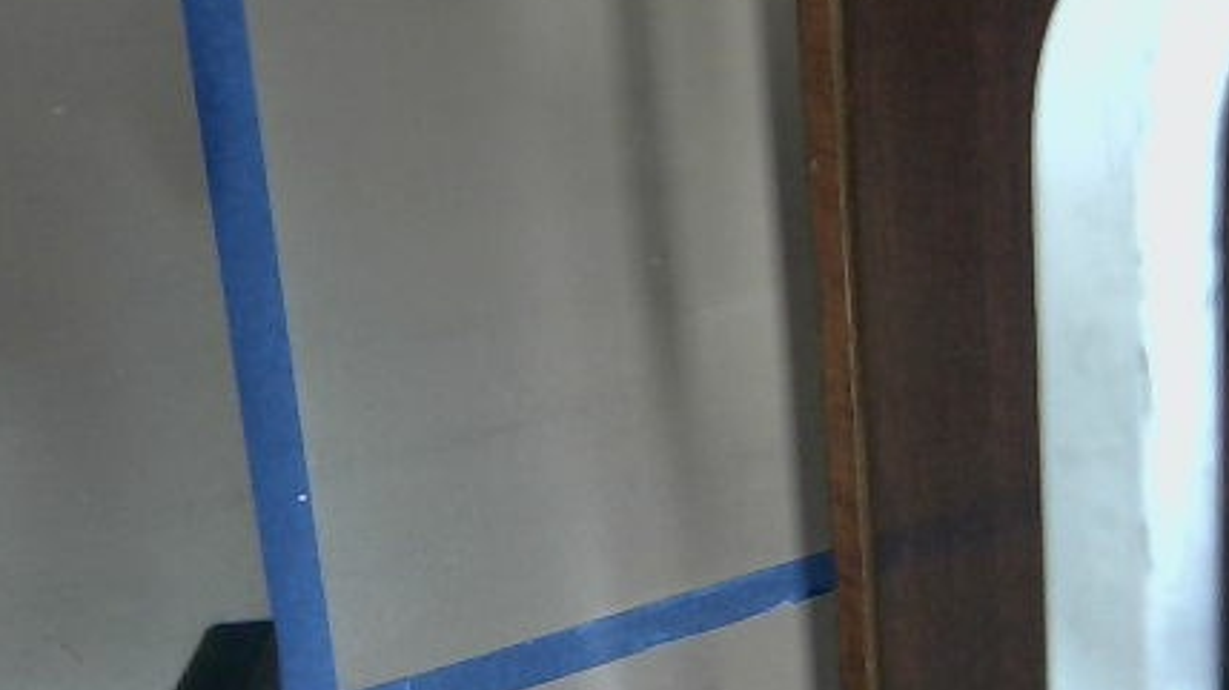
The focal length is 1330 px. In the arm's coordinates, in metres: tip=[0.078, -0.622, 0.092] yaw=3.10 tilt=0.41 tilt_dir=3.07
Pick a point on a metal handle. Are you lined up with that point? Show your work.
Metal handle: pixel (1138, 339)
Going straight down, the gripper lands at: (437, 423)
Offset right in the image: about 0.026 m
Offset up in the image: about 0.044 m
Image right, in the arm's axes = (cos(yaw), sin(yaw)) = (cos(3.10), sin(3.10)) = (-0.999, 0.042)
Image up, in the arm's axes = (-sin(yaw), cos(yaw)) = (-0.042, -0.999)
Move = offset right * image right + offset up * image up = 0.026 * (-0.999, 0.042) + 0.044 * (-0.042, -0.999) = (-0.028, -0.043) m
Target = tip + move = (0.078, -0.622) + (-0.028, -0.043) = (0.050, -0.665) m
Distance to move = sqrt((-0.028)^2 + (-0.043)^2) = 0.051 m
Lined up (within 0.02 m)? 0.051 >= 0.02, so no
